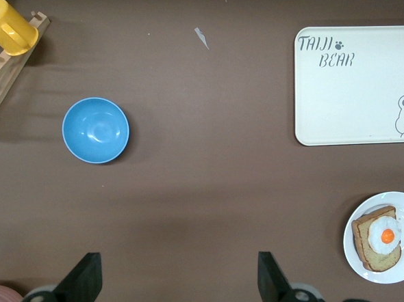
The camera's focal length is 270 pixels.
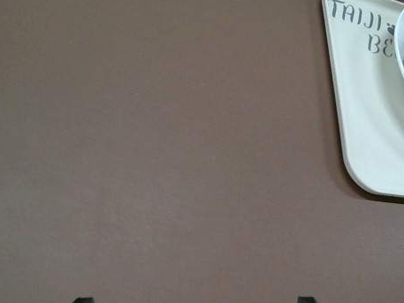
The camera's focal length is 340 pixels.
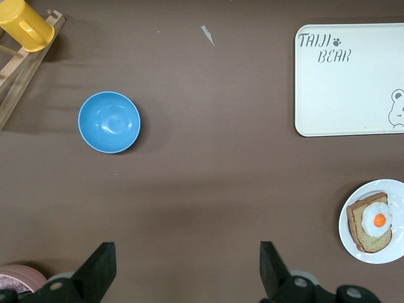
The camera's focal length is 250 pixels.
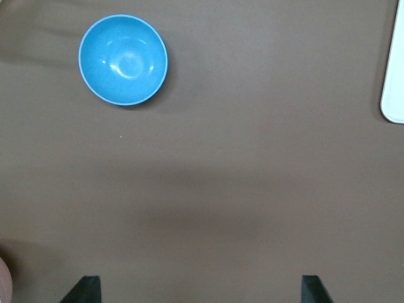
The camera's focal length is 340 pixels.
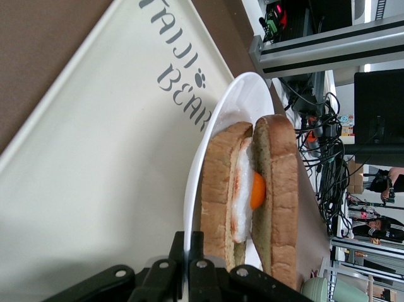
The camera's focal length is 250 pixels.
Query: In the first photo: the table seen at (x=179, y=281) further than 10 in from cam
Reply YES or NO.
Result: YES
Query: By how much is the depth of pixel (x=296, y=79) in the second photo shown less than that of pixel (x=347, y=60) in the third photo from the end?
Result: 9.8 in
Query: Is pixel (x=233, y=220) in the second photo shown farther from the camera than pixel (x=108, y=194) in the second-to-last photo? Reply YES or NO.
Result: NO
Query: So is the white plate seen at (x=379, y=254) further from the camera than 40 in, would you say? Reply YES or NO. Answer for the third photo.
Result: NO
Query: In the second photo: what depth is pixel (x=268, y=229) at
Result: roughly 10.6 in
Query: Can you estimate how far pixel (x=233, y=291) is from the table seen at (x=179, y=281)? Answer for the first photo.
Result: roughly 5.3 in
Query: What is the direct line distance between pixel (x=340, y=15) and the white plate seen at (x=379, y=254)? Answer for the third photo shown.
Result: roughly 24.1 in
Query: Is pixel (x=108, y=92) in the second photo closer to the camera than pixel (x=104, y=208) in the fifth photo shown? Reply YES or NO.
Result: NO
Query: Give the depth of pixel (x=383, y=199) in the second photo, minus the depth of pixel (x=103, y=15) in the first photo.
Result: -10.2 in
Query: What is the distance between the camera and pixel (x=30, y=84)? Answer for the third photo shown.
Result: roughly 22.3 in
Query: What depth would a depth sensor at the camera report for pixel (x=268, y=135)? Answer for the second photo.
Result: roughly 12.1 in
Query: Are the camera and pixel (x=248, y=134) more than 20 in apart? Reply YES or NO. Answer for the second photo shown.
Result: NO
